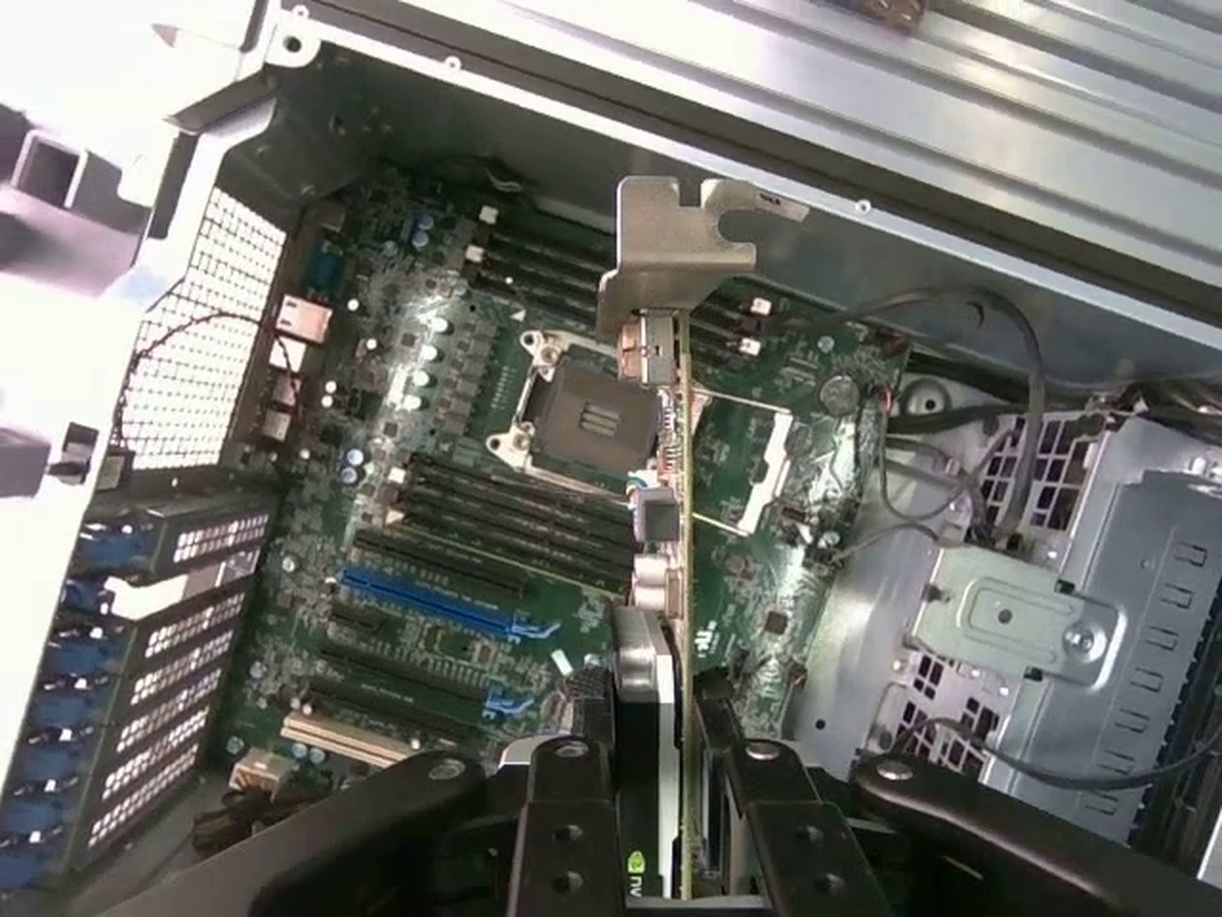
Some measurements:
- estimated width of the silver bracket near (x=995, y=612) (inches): 1.9
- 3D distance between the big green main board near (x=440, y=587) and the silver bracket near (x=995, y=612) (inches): 10.3
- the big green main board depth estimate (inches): 15.3
